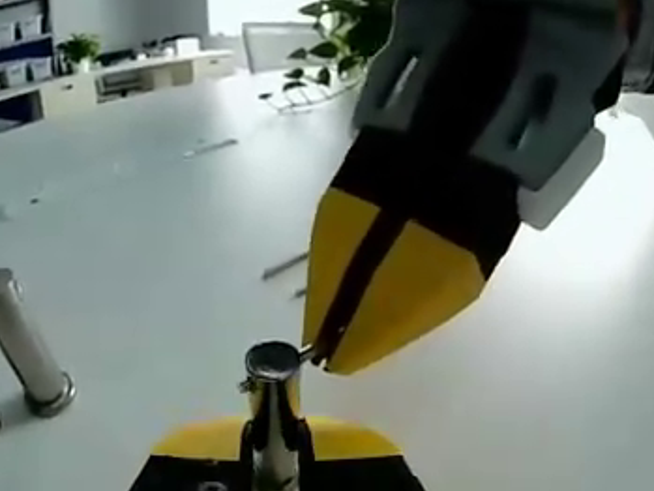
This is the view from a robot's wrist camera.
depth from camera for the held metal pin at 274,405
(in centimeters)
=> 9.3
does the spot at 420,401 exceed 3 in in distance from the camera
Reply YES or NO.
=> YES
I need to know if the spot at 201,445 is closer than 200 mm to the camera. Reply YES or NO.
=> YES
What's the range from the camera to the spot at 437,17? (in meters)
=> 0.116
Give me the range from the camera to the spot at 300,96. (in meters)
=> 0.762
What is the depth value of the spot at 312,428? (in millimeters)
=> 100
